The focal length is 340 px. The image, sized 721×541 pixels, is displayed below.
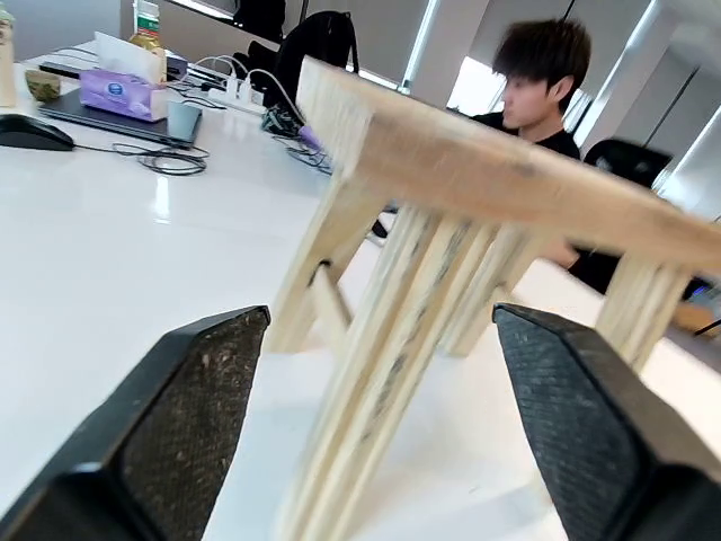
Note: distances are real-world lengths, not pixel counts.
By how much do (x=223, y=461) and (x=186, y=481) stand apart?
0.046ft

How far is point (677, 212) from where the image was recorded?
6.03 inches

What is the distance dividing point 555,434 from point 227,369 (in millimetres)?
70

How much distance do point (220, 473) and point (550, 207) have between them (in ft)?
0.401

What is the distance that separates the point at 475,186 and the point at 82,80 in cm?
86.0

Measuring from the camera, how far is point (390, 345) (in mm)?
134

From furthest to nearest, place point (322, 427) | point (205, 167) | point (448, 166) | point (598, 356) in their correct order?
1. point (205, 167)
2. point (322, 427)
3. point (448, 166)
4. point (598, 356)

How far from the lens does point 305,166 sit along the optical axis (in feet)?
2.870

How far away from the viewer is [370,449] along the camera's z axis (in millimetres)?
160

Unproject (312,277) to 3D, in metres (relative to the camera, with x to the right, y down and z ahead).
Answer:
(-0.046, -0.011, 0.267)

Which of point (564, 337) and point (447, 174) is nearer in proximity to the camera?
point (564, 337)

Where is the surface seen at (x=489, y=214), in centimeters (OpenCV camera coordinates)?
(3.8, -2.5, 10.8)

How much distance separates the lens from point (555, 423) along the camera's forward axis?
0.224 ft

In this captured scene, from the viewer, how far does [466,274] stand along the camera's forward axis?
12.2 centimetres

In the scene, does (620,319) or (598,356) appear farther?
(620,319)

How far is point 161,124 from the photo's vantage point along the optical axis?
2.321 ft

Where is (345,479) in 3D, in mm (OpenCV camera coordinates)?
(-12, 90, 164)

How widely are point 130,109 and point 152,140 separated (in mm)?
88

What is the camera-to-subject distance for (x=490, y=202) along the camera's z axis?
0.106 metres

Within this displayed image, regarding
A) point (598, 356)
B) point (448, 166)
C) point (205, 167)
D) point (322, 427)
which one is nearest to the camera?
point (598, 356)

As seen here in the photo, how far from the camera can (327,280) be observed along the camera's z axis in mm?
244

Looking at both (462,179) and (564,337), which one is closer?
(564,337)

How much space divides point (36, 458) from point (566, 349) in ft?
0.893
